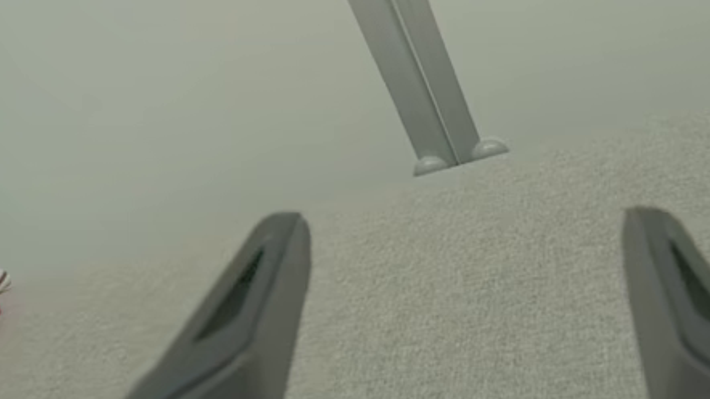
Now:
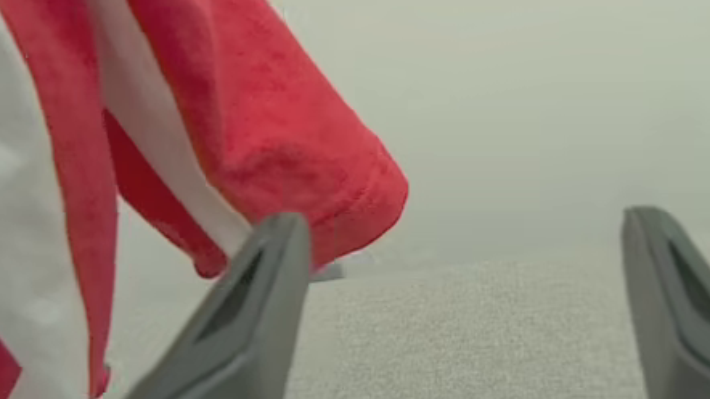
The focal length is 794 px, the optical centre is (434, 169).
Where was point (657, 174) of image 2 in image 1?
out of view
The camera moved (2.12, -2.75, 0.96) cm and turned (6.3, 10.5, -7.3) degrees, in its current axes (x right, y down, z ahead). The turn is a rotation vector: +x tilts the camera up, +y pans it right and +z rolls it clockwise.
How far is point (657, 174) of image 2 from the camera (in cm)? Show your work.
In image 1: out of view, so can't triangulate
Depth by eye ~ 76.1 cm
